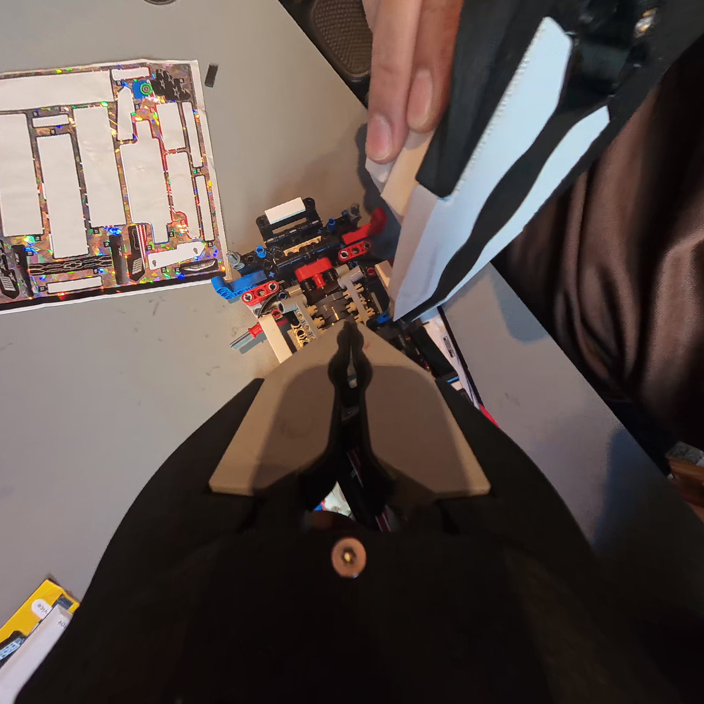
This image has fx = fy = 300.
Looking at the surface at [678, 563] and the surface at [319, 526], the one further back is the surface at [678, 563].
The distance from the camera to the surface at [389, 545] is five centimetres.
The surface at [14, 434] appears at a camera distance of eighteen centimetres.
The distance between the lens and the surface at [42, 256] is nineteen centimetres.
Of the surface at [420, 73] and the surface at [644, 272], the more remote from the camera is the surface at [644, 272].
